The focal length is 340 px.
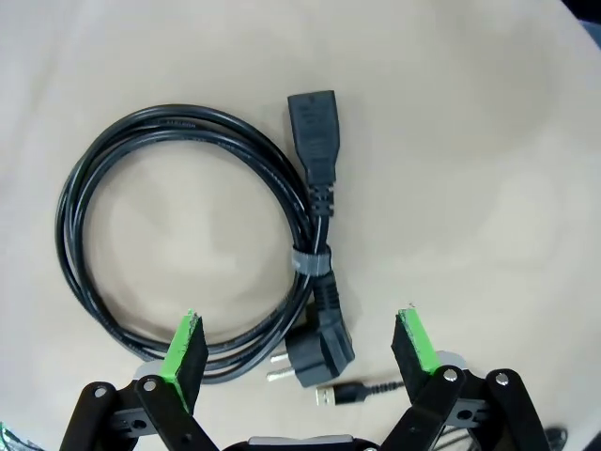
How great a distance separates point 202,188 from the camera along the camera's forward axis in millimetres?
175

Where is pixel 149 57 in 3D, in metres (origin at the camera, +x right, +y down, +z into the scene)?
(-0.079, -0.092, 0.151)

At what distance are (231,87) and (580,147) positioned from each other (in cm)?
24.0

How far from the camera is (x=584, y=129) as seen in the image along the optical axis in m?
0.177

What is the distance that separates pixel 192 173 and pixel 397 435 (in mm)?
152

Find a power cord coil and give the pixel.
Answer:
[312, 226]

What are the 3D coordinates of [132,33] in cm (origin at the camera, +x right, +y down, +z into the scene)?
(-8.9, -10.7, 14.5)

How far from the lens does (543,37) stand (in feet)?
0.512

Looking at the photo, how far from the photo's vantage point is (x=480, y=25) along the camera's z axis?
155 millimetres

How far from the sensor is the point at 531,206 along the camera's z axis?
19.2 cm

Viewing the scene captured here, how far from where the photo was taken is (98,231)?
0.178 metres

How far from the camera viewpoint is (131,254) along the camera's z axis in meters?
0.183

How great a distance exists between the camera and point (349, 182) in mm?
180

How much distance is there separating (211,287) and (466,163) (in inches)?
6.52

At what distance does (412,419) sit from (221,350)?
14.5 centimetres

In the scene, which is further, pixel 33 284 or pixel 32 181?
pixel 33 284

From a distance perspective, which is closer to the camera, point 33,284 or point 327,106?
point 327,106
